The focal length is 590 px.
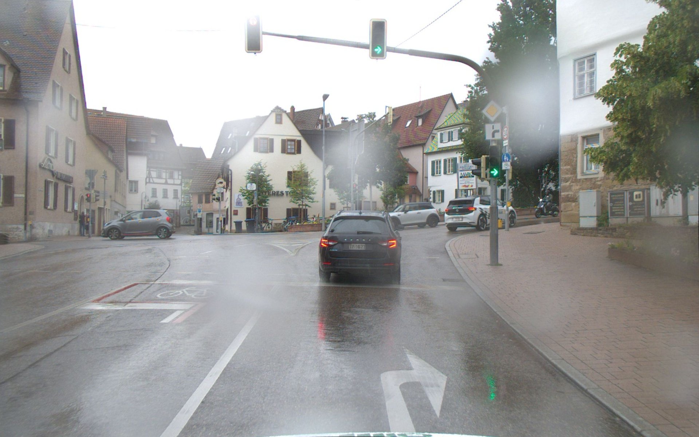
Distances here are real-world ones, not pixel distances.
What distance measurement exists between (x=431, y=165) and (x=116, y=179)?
33892mm

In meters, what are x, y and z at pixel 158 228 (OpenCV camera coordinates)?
(-10.24, 0.69, 30.54)

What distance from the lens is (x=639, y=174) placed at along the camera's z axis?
13.5 metres

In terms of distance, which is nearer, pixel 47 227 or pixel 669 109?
pixel 669 109

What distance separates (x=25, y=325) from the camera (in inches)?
309

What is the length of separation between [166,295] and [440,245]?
1232cm

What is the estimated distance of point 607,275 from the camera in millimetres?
12521

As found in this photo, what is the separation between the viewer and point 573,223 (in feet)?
80.7

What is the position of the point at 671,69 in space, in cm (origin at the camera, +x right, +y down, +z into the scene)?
(688, -302, 1280)

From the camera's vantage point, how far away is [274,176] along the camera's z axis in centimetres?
5433

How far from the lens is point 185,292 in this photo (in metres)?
10.7

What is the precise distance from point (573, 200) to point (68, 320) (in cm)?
2106

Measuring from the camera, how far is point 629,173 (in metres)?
13.9

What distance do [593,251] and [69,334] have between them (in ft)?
47.2

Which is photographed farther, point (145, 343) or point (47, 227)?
point (47, 227)

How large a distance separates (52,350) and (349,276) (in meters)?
6.23

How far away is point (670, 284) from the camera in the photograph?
1094 centimetres

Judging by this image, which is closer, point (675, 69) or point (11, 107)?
point (675, 69)

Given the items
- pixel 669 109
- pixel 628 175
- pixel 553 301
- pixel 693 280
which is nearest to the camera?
pixel 553 301

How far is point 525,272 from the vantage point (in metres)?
13.9

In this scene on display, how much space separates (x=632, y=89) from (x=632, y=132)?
52.9 inches

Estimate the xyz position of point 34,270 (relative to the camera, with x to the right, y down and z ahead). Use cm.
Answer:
(-782, 129, 1436)

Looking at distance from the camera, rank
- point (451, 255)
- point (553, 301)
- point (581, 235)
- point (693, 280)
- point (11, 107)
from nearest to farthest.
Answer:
point (553, 301)
point (693, 280)
point (451, 255)
point (581, 235)
point (11, 107)
